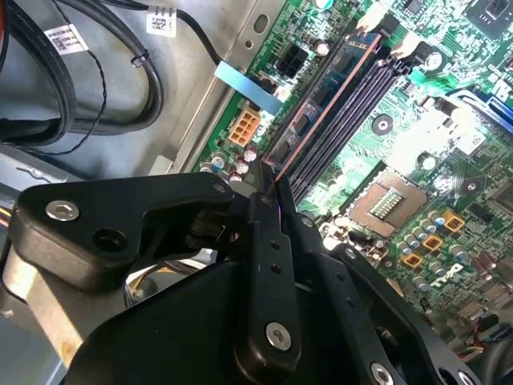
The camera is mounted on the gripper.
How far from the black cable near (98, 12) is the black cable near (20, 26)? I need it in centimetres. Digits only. 3.2
